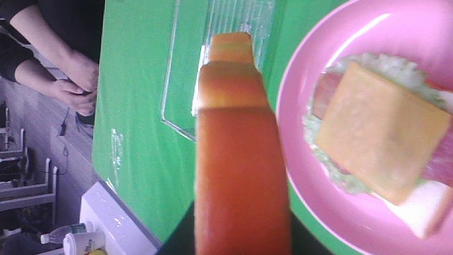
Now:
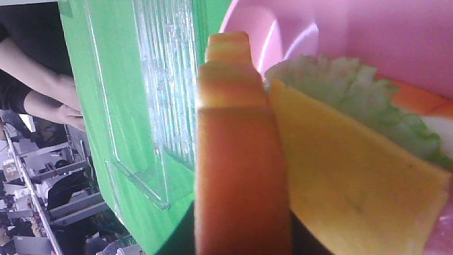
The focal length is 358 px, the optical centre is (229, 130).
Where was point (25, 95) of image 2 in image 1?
[18, 64]
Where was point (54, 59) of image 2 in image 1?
[77, 35]
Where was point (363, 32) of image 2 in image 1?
[402, 49]
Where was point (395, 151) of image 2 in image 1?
[424, 103]
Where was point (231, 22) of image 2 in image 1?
[321, 28]
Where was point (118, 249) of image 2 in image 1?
[68, 234]
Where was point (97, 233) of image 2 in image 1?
[19, 229]
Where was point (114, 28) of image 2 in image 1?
[178, 19]
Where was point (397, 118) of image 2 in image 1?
[425, 89]
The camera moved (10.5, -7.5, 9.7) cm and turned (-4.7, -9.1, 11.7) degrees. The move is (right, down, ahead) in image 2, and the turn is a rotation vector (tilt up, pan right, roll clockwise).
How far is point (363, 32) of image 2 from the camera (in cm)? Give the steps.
Match in image 1: (402, 49)
Lens distortion: small
With the camera's turn undone = (402, 49) rotated by (4.7, 9.1, -11.7) degrees = (458, -36)
Parallax in x = 458 - 363 = 95 px
Pixels from centre = 458 - 229 = 229 px
Depth = (focal length · move right - pixels from centre · move ahead) / parallax = (358 · 10.5 - 229 · 9.7) / 95 = (3759 - 2221.3) / 95 = 1537.7 / 95 = 16.2 cm
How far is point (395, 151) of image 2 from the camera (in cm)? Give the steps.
Match in image 1: (424, 103)
Lens distortion: small
With the camera's turn undone = (424, 103) rotated by (4.7, 9.1, -11.7) degrees = (494, 18)
Parallax in y = 18 - 151 = -133 px
Pixels from centre = 18 - 130 = -112 px
Depth = (focal length · move down - pixels from centre · move ahead) / parallax = (358 · (-7.5) - (-112) · 9.7) / (-133) = (-2685 - (-1086.4)) / (-133) = -1598.6 / (-133) = 12.0 cm
